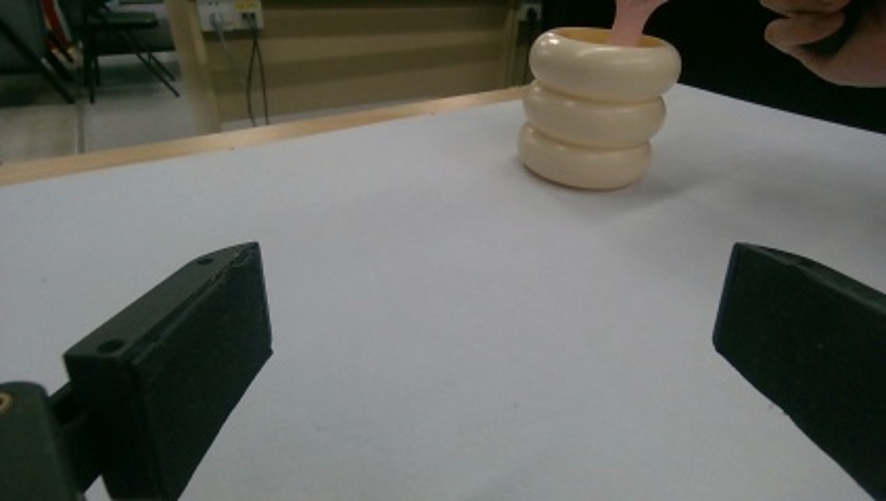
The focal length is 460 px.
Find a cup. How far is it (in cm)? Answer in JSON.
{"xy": [598, 111], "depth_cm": 30.4}
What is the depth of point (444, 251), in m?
0.26
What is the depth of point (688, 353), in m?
0.20
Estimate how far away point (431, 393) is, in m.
0.18
